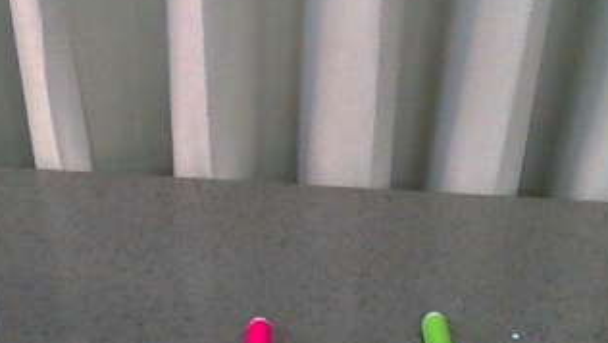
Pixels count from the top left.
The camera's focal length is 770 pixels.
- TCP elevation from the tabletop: 27.0 cm
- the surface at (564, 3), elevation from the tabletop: 15.4 cm
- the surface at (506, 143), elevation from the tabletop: 4.6 cm
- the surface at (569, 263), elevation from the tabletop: 0.0 cm
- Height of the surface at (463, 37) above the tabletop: 12.9 cm
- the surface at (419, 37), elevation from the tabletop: 12.2 cm
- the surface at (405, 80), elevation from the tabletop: 8.6 cm
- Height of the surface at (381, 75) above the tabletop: 10.2 cm
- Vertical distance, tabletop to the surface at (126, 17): 12.9 cm
